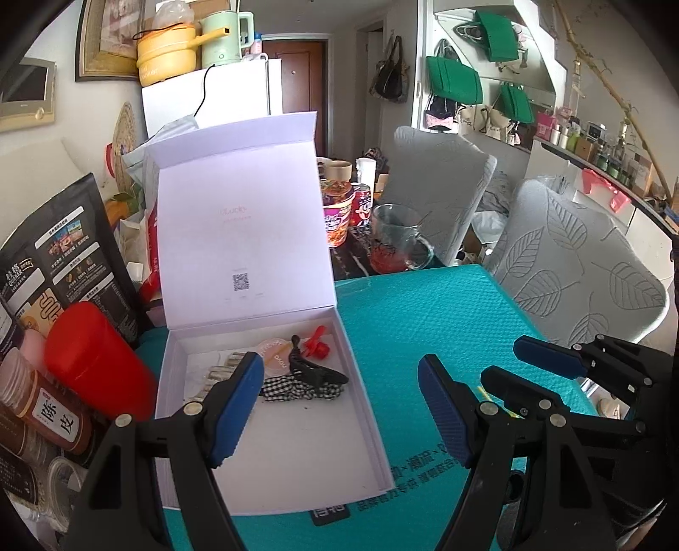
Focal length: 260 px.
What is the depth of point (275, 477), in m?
0.208
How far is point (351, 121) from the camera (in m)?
2.726
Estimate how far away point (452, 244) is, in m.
0.696
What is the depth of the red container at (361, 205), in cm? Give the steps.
Physical span ≈ 9.7 cm
Edges: (359, 226), (363, 183)
Span in pixels = √((363 - 359)² + (226 - 183)²) = 43 px
Depth = focal length · physical span / span in pixels = 260 · 9.7 / 43 = 58.7 cm
